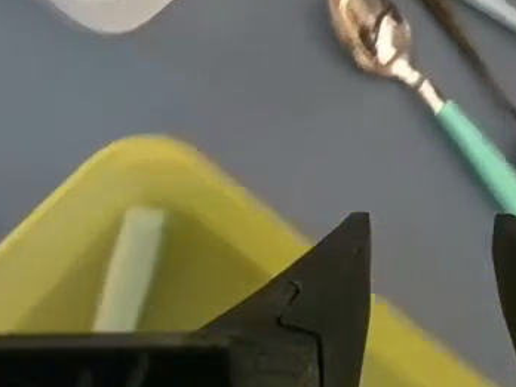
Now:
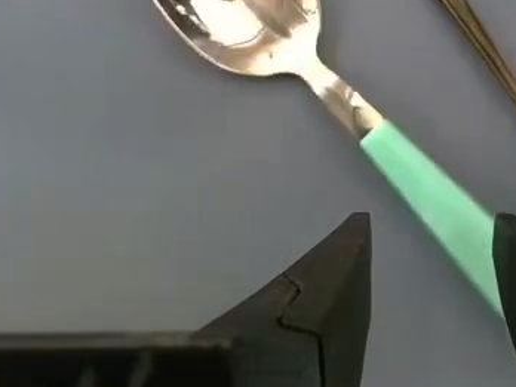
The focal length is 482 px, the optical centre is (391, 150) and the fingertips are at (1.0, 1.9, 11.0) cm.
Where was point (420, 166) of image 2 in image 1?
[467, 123]
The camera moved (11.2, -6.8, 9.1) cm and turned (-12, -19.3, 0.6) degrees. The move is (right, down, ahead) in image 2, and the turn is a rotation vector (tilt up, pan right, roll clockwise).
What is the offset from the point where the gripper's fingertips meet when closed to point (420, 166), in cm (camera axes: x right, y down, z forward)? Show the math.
Same point in image 1: (467, 123)
Lens distortion: small
Corrected for the turn = (467, 123) rotated by (12, 19.3, -0.6) degrees = (657, 6)
Parallax in x = 657 - 420 = 237 px
Pixels from centre = 657 - 391 = 266 px
Depth = (focal length * move right - pixels from centre * move ahead) / parallax = (482 * 11.2 - 266 * 9.1) / 237 = (5398.4 - 2420.6) / 237 = 2977.8 / 237 = 12.6 cm
Right of the camera = (x - centre x) * depth / focal length = (420 - 391) * 12.6 / 482 = 0.8 cm
Down from the camera = (y - centre y) * depth / focal length = (166 - 150) * 12.6 / 482 = 0.4 cm
From the fingertips = (right, down, depth) - fingertips = (0.8, 0.4, 12.6) - (1.0, 1.9, 11.0) = (-0.2, -1.5, 1.6) cm
Between the fingers? no
